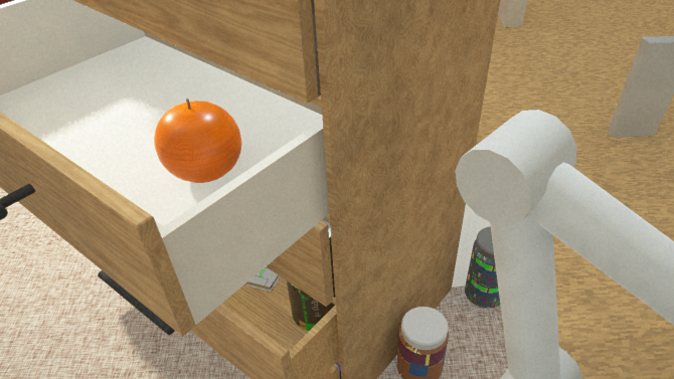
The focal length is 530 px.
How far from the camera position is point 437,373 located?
72.1 cm

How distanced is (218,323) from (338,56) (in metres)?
0.341

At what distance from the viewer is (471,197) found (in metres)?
0.429

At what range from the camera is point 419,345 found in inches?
26.39

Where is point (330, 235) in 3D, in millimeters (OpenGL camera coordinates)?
(-6, -44, -499)

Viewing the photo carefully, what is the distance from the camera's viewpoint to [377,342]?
2.259ft

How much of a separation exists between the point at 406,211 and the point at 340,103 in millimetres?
218

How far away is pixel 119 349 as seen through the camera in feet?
2.672

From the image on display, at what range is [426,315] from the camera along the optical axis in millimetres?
701

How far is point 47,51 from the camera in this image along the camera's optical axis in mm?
673

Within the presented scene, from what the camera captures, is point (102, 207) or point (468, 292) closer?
point (102, 207)

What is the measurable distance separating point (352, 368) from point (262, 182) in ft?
1.185

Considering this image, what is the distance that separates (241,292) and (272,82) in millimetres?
394

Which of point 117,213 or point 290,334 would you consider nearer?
point 117,213

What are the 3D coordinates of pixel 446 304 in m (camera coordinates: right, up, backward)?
(0.179, -0.188, -0.846)

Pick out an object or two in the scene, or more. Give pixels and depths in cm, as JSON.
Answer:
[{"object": "jar", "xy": [422, 346], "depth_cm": 67.0}]

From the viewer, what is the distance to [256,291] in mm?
720

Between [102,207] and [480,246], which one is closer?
[102,207]
